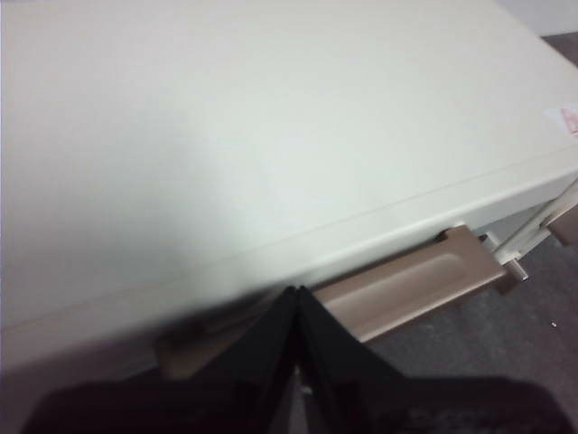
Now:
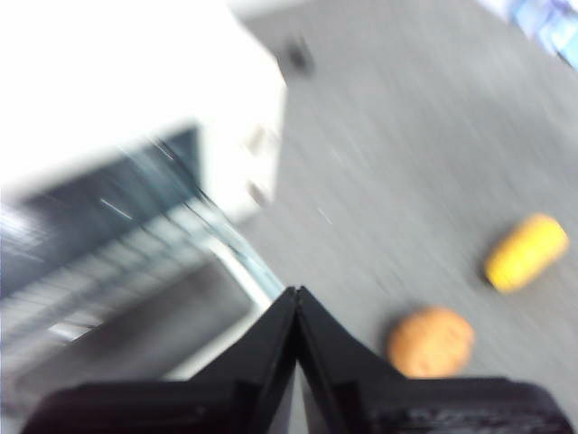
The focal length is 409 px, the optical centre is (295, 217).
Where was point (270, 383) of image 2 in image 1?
on the gripper
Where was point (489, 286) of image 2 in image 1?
out of view
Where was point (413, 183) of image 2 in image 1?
out of view
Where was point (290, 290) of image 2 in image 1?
on the gripper
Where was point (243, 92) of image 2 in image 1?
out of view
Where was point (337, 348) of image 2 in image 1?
on the gripper
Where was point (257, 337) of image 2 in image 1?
on the gripper
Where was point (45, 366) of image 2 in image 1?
out of view
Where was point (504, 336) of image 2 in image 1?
out of view
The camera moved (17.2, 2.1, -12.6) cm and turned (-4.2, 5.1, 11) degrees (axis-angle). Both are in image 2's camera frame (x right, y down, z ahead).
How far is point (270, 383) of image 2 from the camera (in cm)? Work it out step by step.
Same point in image 1: it moves with the camera, so can't triangulate
Estimated depth: about 8.1 cm
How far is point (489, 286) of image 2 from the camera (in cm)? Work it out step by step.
Same point in image 1: out of view, so can't triangulate
Estimated depth: about 51.2 cm
